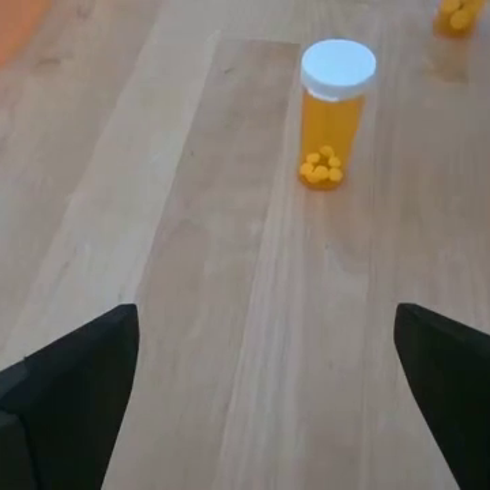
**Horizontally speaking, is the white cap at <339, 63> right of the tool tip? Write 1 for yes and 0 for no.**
1

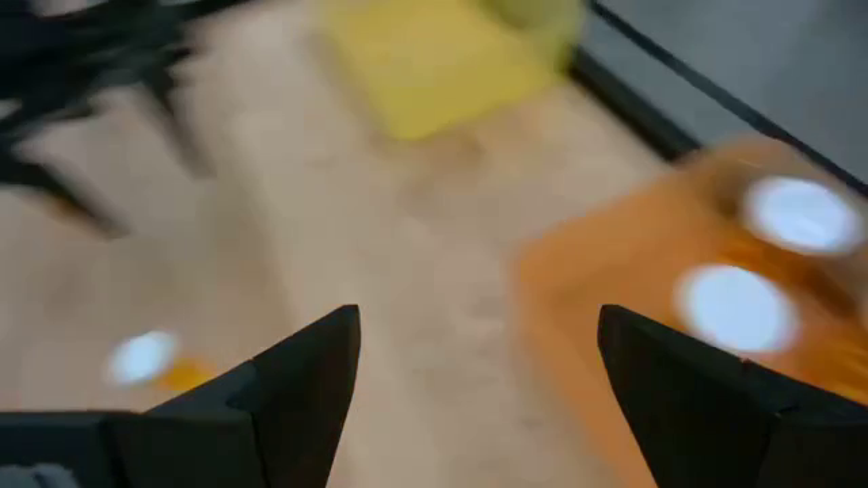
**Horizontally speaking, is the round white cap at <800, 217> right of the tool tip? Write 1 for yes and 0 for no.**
1

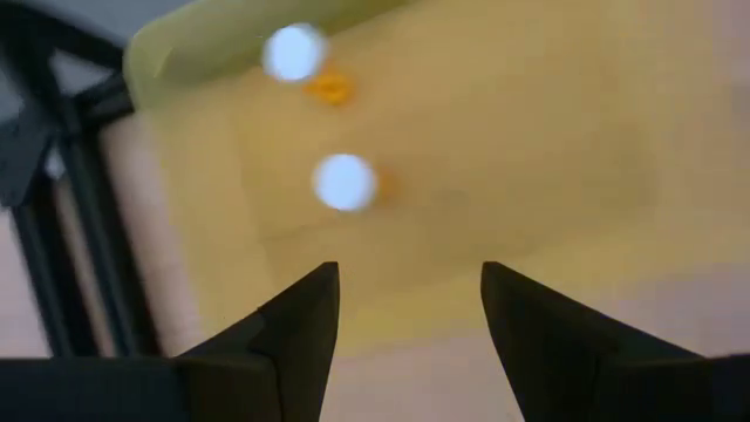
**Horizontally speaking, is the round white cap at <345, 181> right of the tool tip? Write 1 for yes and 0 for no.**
0

